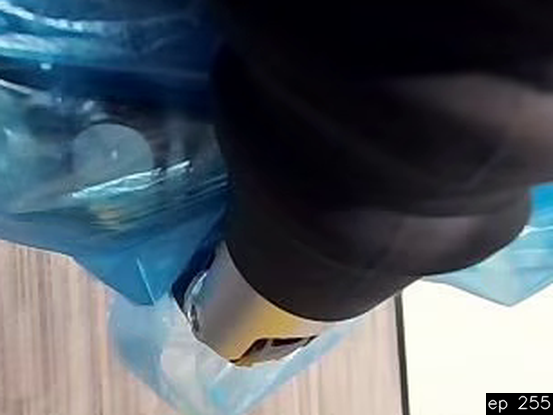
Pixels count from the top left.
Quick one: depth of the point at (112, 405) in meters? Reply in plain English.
Close to 0.906 m.

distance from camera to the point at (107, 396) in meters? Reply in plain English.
The camera is 0.897 m from the point at (107, 396).

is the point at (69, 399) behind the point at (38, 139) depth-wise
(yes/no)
Yes.

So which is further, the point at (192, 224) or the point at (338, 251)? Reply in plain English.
The point at (192, 224) is more distant.

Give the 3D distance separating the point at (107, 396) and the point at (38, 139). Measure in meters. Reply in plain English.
Around 0.897 m, point to point.

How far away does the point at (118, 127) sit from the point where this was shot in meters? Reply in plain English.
Maybe 0.103 m.

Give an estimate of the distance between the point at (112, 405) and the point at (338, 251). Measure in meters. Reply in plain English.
Somewhere around 0.944 m.

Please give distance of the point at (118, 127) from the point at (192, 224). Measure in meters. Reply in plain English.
Roughly 0.026 m in a straight line.

